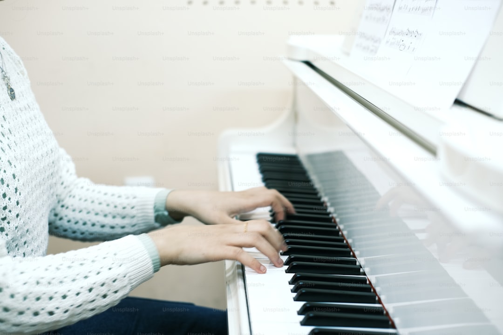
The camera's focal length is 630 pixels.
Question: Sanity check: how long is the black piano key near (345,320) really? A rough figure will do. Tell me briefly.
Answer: Looks like 4 in.

